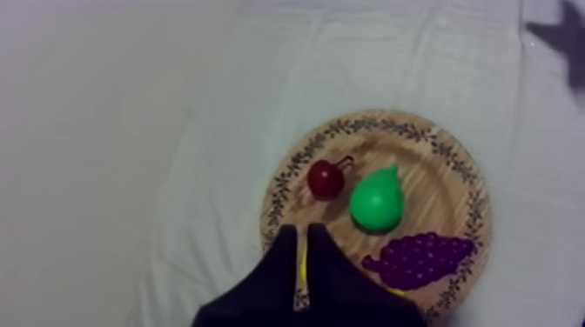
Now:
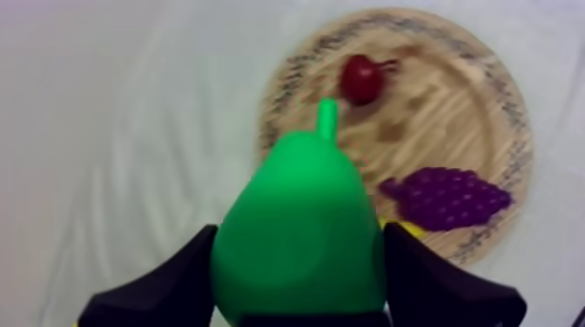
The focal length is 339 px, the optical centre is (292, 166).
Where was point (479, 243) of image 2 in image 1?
[458, 288]
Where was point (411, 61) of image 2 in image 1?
[368, 155]
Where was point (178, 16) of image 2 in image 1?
[185, 156]
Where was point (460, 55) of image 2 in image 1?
[408, 136]
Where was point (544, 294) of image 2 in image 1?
[537, 313]
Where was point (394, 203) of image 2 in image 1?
[377, 274]
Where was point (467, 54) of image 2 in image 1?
[412, 133]
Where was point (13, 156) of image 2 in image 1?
[72, 283]
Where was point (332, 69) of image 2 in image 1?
[306, 178]
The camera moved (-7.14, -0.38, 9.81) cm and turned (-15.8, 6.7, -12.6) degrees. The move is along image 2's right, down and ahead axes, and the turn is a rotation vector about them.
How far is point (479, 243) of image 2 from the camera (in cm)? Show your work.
Same point in image 1: (458, 288)
Lens distortion: too large to triangulate
Estimated depth ≈ 33.1 cm
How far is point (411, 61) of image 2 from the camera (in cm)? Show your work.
Same point in image 1: (368, 155)
Lens distortion: too large to triangulate
Estimated depth ≈ 36.8 cm
